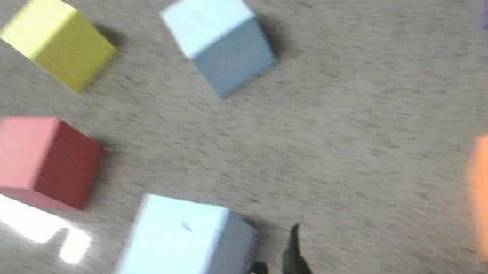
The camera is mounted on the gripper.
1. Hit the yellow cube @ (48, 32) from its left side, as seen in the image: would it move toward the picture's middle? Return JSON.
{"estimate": "yes"}
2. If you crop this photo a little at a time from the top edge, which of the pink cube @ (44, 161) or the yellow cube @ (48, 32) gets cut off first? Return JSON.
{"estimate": "the yellow cube"}
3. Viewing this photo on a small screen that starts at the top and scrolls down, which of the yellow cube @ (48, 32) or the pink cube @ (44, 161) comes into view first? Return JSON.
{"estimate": "the yellow cube"}
